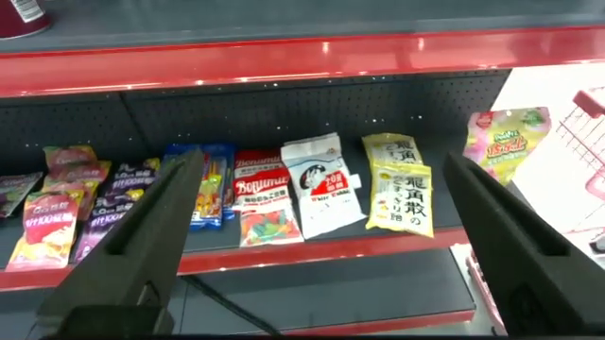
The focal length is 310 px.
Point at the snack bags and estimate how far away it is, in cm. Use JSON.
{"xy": [312, 189], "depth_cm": 65.7}
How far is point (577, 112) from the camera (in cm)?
65.9
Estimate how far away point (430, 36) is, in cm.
32.1
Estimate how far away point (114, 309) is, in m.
0.06
